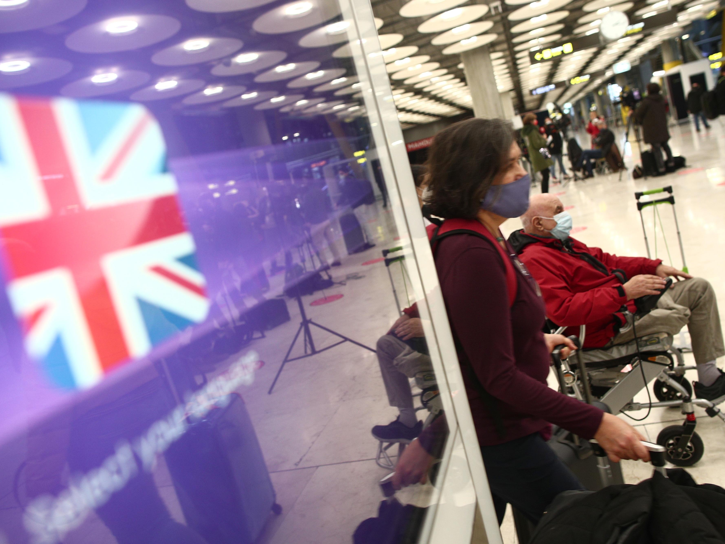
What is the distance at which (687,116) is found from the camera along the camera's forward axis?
25.6 m

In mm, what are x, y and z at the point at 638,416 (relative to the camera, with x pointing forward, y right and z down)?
(3032, 1533, 804)

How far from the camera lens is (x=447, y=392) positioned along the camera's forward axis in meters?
1.36

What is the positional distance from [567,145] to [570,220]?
13.4m

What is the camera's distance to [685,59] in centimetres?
2724

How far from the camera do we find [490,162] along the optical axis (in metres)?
1.49

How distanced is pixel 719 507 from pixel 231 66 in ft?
4.13

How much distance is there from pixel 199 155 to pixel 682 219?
750 cm

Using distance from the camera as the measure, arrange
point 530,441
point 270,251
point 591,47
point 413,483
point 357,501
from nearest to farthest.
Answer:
1. point 270,251
2. point 357,501
3. point 413,483
4. point 530,441
5. point 591,47

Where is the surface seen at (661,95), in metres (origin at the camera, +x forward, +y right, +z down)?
(11.16, 6.13, -3.61)

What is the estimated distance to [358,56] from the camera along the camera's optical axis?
4.13 feet

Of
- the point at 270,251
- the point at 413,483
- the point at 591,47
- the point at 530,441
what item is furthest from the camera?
the point at 591,47

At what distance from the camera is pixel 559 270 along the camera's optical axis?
8.52ft

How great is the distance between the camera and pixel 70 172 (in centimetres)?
42

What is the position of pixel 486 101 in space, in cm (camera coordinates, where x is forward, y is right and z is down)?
(1577, 359, -491)

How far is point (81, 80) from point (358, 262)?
72 cm

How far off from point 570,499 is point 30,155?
131 cm

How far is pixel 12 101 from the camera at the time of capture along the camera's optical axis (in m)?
0.38

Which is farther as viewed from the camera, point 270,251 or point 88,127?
point 270,251

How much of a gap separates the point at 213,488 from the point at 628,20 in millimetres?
18509

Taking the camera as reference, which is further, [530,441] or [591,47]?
[591,47]

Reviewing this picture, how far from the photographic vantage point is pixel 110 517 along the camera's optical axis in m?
0.39
